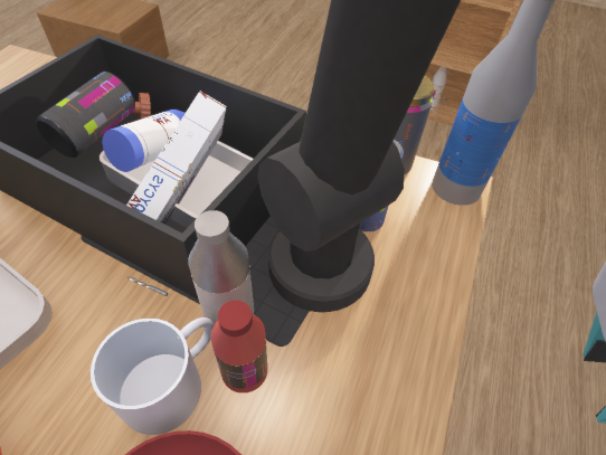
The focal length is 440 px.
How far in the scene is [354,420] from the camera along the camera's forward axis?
1.491 ft

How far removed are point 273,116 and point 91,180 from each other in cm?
29.3

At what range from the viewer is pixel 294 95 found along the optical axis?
86.19 inches

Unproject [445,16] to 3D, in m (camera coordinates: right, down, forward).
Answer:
(0.084, -0.125, 0.263)

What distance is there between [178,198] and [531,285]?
4.492 feet

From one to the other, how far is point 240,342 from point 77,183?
0.269 meters

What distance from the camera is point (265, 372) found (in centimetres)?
46.7

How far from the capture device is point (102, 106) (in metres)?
0.599

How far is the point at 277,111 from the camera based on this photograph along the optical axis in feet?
1.993

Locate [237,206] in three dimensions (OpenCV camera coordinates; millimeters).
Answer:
(-79, -25, 522)

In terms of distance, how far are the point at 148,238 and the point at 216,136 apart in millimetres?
186

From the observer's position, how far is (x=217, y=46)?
8.078 feet

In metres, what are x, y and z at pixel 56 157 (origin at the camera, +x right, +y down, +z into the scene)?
(-0.389, -0.111, 0.687)

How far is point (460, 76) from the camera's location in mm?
2115

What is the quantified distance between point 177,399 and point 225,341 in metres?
0.075

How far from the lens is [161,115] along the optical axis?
601 mm

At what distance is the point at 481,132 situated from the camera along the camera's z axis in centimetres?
55.9

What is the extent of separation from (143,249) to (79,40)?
2039 mm
